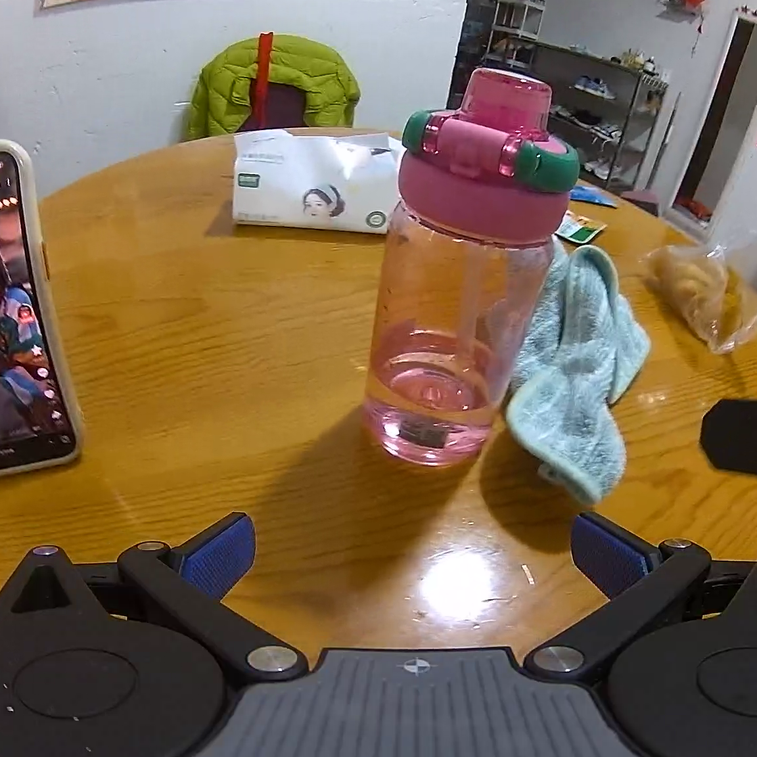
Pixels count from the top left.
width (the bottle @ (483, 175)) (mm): 65
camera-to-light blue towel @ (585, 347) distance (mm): 271
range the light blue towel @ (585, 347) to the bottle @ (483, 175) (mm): 150
